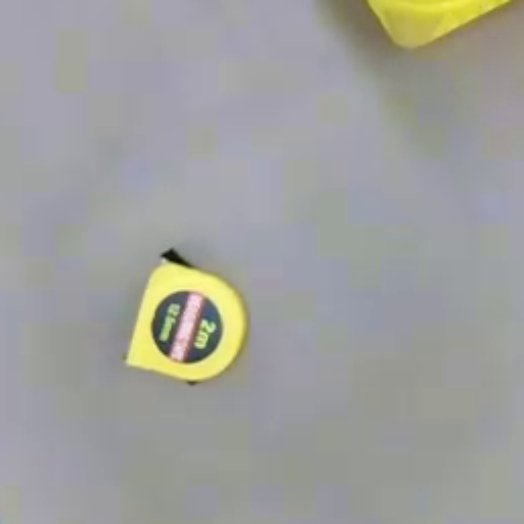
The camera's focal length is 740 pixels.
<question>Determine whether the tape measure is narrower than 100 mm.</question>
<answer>Yes.</answer>
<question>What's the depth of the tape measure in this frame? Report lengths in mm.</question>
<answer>Estimated at 387 mm.</answer>
